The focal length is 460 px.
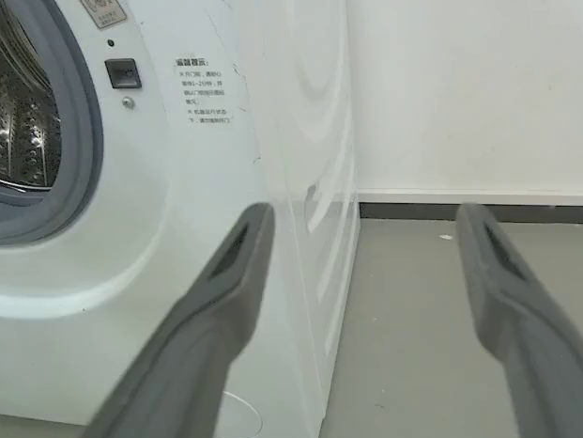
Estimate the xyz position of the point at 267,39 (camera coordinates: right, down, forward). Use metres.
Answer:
(-0.018, -0.136, 0.350)

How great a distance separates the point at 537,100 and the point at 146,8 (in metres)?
0.69

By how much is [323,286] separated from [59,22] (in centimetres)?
38.5

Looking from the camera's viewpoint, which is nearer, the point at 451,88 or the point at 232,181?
the point at 232,181

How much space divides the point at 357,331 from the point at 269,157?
18.02 inches

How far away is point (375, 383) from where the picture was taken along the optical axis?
0.66 metres

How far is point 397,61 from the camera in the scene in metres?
0.77

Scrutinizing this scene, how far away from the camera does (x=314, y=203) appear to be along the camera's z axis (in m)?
0.53

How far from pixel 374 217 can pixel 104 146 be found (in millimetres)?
664

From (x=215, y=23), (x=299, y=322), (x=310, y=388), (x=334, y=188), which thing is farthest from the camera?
(x=334, y=188)

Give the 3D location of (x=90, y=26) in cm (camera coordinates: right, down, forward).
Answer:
(-14.1, -13.6, 33.7)

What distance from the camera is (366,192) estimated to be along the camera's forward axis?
0.94 meters

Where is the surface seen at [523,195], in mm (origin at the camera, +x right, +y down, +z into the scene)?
(451, -44, 846)

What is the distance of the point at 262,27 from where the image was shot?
0.34 meters

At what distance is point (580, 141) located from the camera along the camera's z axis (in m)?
0.76

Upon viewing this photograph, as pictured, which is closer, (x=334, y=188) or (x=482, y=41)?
(x=334, y=188)

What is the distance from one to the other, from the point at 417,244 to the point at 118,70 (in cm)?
67.2

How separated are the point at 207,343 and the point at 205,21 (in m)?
0.26

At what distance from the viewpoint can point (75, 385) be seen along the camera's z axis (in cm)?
59.3

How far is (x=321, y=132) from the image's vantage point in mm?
549

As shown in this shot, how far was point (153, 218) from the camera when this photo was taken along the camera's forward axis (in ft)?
1.38

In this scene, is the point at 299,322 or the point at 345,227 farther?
the point at 345,227

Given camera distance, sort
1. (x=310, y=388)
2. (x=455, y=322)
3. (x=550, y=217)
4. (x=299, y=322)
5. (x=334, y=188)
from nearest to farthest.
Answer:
(x=299, y=322)
(x=310, y=388)
(x=334, y=188)
(x=455, y=322)
(x=550, y=217)
